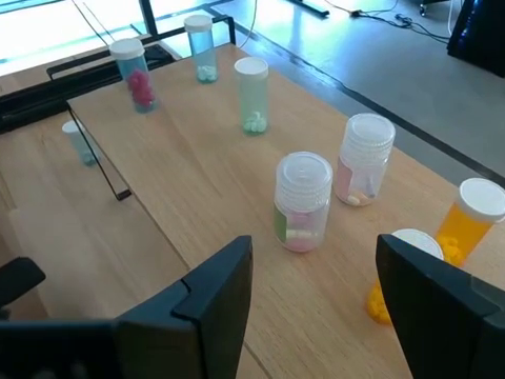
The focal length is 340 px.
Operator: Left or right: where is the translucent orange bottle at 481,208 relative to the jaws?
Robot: right
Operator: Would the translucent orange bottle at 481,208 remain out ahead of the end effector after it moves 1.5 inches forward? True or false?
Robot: true
